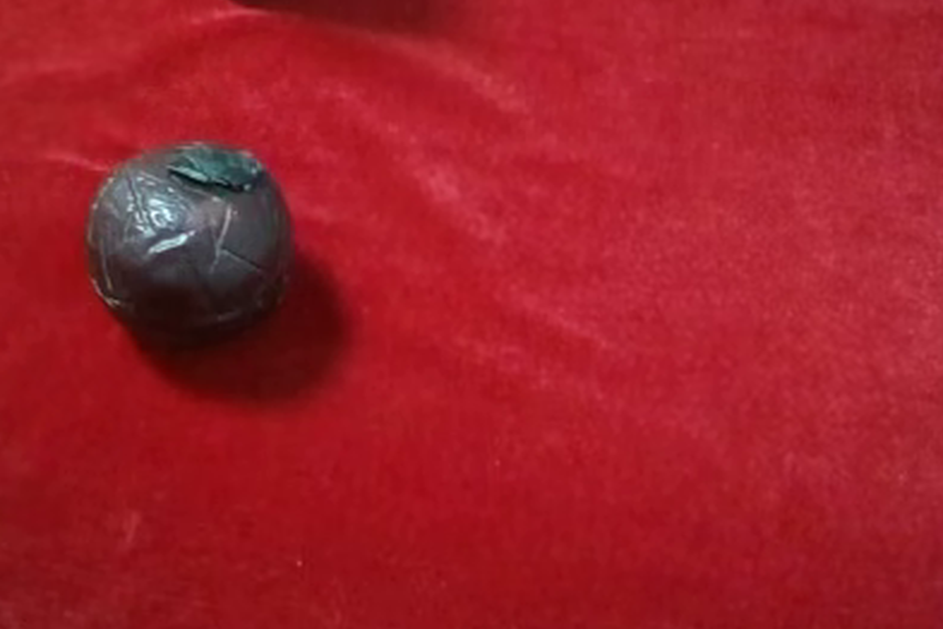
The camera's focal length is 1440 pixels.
[INFO] end effector to the dark ball axial: 10 in
[INFO] the dark ball left or right of hand: left
